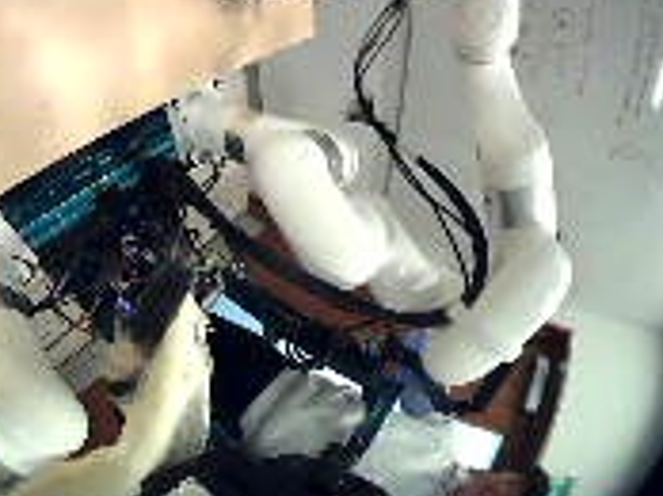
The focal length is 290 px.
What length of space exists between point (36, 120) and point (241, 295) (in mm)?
715

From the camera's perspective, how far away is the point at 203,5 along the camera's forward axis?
0.307 meters

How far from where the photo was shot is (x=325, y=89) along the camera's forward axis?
1189 millimetres

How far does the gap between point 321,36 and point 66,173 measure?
43.71 inches

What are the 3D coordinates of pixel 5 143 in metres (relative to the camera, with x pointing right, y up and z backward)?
(-0.366, 0.080, -0.179)

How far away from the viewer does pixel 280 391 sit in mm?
683

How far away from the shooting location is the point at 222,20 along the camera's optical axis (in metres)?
0.356

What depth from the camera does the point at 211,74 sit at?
0.398 meters

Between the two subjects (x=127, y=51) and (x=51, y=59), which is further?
(x=127, y=51)

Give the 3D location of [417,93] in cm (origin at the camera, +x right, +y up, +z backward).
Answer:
(36.7, 56.9, -103.6)

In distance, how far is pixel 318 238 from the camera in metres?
0.315

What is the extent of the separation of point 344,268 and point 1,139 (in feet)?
1.394

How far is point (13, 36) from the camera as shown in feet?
0.393

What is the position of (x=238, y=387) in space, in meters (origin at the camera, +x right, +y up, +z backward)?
(-0.197, -0.346, -0.678)

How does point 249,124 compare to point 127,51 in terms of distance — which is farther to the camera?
point 249,124

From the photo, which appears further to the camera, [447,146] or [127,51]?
[447,146]

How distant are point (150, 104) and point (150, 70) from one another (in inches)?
2.13

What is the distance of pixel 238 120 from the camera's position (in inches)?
16.02

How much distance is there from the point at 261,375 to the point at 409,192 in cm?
104.0

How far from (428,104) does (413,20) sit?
33.2 cm

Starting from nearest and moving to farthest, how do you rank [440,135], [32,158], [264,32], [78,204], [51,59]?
[51,59] → [32,158] → [78,204] → [264,32] → [440,135]

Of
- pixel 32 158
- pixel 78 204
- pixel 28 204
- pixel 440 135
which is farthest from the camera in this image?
pixel 440 135

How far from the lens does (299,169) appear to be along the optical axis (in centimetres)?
29.6
